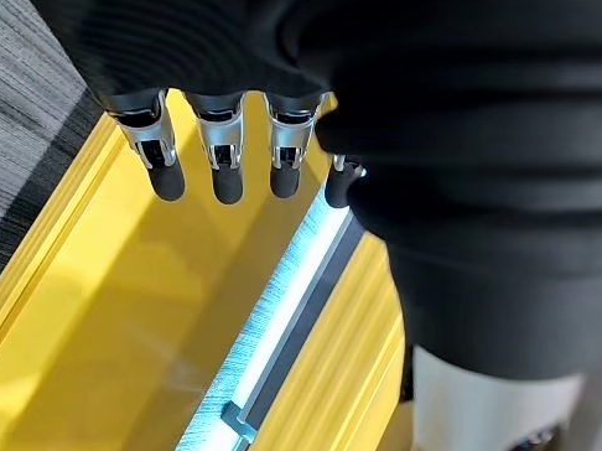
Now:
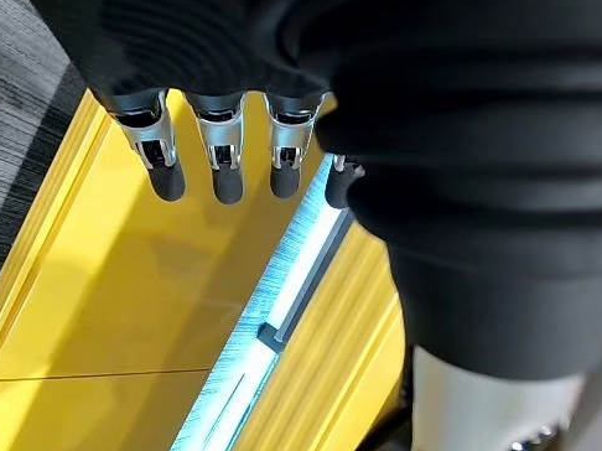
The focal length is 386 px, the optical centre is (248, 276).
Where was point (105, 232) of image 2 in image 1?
[58, 329]
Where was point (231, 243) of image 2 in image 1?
[192, 330]
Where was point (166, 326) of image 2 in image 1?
[119, 420]
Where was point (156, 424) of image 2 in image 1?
out of view
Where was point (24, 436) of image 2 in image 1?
out of view
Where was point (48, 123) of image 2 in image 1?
[14, 212]
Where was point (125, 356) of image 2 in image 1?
out of view
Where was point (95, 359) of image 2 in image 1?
out of view
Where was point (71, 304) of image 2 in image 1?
[14, 405]
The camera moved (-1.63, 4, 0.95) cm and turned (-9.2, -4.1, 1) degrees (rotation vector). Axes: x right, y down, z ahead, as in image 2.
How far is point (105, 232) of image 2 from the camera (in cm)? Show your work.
Same point in image 1: (58, 329)
Lens distortion: small
Without the rotation = (58, 329) rotated by (9.2, 4.1, -1) degrees = (93, 269)
Shift in y = 269 − 232 = 37 px
Pixels from centre = 269 − 276 = -7 px
Depth = (focal length × move down − pixels from centre × move ahead) / shift = (386 × 4 − (-7) × 0.95) / 37 = (1544 − (-6.65)) / 37 = 1550.65 / 37 = 41.9 cm
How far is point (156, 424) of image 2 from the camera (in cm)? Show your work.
Same point in image 1: out of view, so can't triangulate
Depth ≈ 63.4 cm
